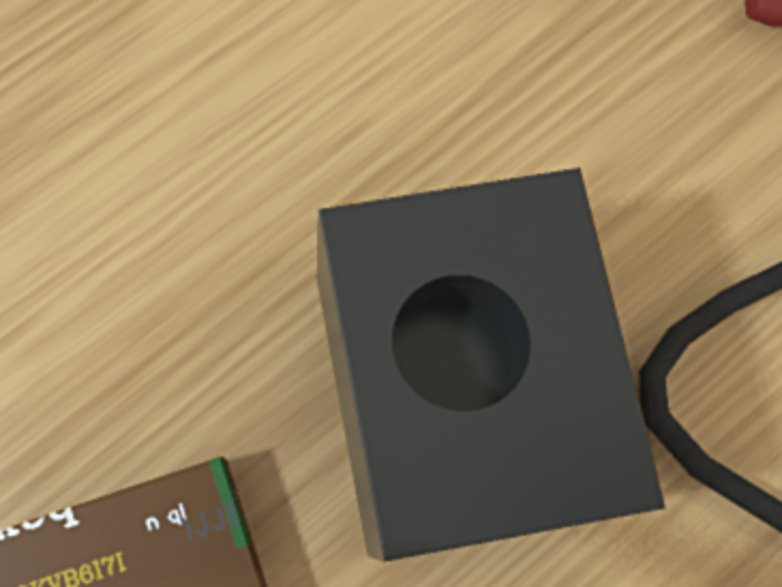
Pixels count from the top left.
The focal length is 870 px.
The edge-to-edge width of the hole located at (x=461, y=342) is 3 cm.
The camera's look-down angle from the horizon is 73 deg.
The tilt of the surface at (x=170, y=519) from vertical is 90 deg.
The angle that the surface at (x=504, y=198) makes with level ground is 0 deg.
